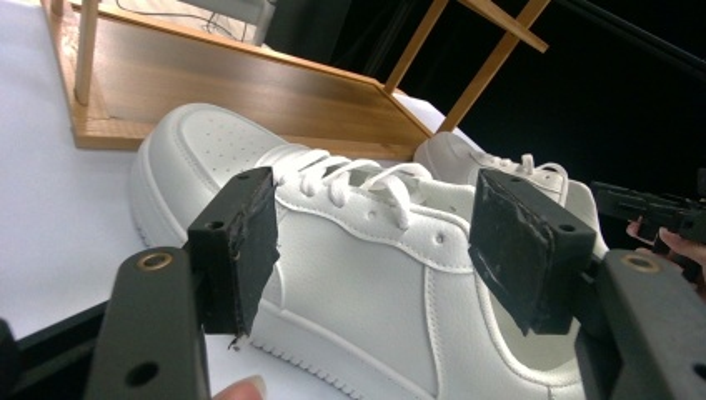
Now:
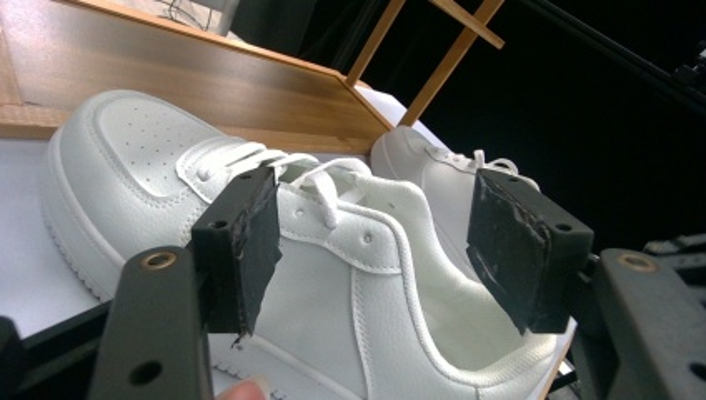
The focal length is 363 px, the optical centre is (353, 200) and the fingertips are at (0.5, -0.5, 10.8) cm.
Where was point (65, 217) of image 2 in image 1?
[155, 219]
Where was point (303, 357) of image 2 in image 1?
[376, 355]
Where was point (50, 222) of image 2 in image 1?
[140, 224]
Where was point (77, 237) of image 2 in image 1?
[166, 237]
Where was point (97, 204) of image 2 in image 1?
[184, 207]
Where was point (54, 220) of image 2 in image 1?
[143, 222]
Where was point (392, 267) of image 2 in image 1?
[464, 267]
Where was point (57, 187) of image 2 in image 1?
[149, 193]
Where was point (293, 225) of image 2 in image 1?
[366, 227]
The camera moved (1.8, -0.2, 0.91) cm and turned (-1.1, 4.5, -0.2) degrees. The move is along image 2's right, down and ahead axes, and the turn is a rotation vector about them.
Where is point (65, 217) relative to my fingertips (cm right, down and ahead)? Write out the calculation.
Same point in image 1: (155, 219)
Lens distortion: small
Without the rotation = (155, 219) rotated by (1.1, -4.5, 0.2) degrees = (116, 212)
Disparity in x = 116 - 65 = 51 px
Pixels from centre = 116 - 353 = -237 px
Depth = (focal length × move right - pixels from centre × move ahead) / disparity = (363 × 1.8 - (-237) × 0.91) / 51 = (653.4 - (-215.67)) / 51 = 869.07 / 51 = 17.0 cm
Right of the camera = (x - centre x) × depth / focal length = (65 - 353) × 17.0 / 363 = -13.5 cm
Down from the camera = (y - centre y) × depth / focal length = (217 - 200) × 17.0 / 363 = 0.8 cm
From the fingertips = (right, down, depth) - fingertips = (-13.5, 0.8, 17.0) - (0.5, -0.5, 10.8) = (-14.0, 1.3, 6.2) cm
Would the fingertips close on that exact spot? no
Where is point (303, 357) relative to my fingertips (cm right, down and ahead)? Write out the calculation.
Same point in image 1: (376, 355)
Lens distortion: small
Without the rotation = (376, 355) rotated by (1.1, -4.5, 0.2) degrees = (347, 347)
Disparity in x = 347 - 303 = 44 px
Pixels from centre = 347 - 353 = -6 px
Depth = (focal length × move right - pixels from centre × move ahead) / disparity = (363 × 1.8 - (-6) × 0.91) / 44 = (653.4 - (-5.46)) / 44 = 658.86 / 44 = 15.0 cm
Right of the camera = (x - centre x) × depth / focal length = (303 - 353) × 15.0 / 363 = -2.1 cm
Down from the camera = (y - centre y) × depth / focal length = (357 - 200) × 15.0 / 363 = 6.5 cm
From the fingertips = (right, down, depth) - fingertips = (-2.1, 6.5, 15.0) - (0.5, -0.5, 10.8) = (-2.6, 7.0, 4.2) cm
Would the fingertips close on that exact spot? no
